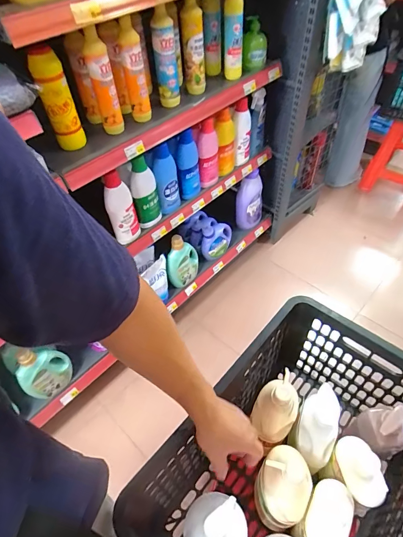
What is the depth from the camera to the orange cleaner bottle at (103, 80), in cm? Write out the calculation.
Opposite edges: (88, 25), (114, 135)
Real size parallel to the image plane ≈ 27.8 cm
Apparent size = √((114 − 88)² + (135 − 25)²) = 113 px
Focal length ≈ 330 px
Depth = focal length × real size / apparent size = 330 × 27.8 / 113 = 81.2 cm
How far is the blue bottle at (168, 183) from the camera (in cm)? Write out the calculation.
Opposite edges: (159, 145), (174, 212)
Real size parallel to the image plane ≈ 22.8 cm
Apparent size = √((174 − 159)² + (212 − 145)²) = 69 px
Depth = focal length × real size / apparent size = 330 × 22.8 / 69 = 109.0 cm
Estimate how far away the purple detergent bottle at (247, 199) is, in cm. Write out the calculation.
Opposite edges: (249, 173), (248, 230)
Real size parallel to the image plane ≈ 25.7 cm
Apparent size = √((249 − 248)² + (230 − 173)²) = 57 px
Depth = focal length × real size / apparent size = 330 × 25.7 / 57 = 148.8 cm
